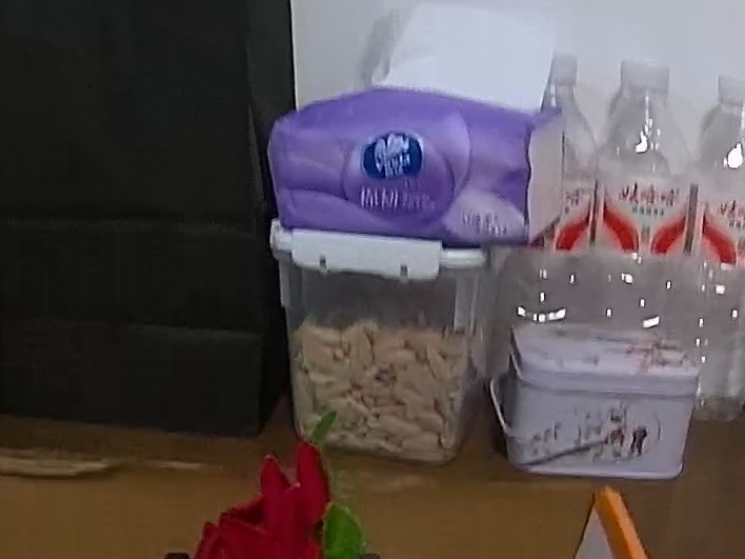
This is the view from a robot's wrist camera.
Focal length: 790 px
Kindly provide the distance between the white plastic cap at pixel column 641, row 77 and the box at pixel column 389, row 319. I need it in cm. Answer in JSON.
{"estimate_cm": 22.7}
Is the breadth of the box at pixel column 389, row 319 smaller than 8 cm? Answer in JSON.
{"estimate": false}
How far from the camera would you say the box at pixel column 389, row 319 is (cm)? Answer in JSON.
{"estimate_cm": 40.1}
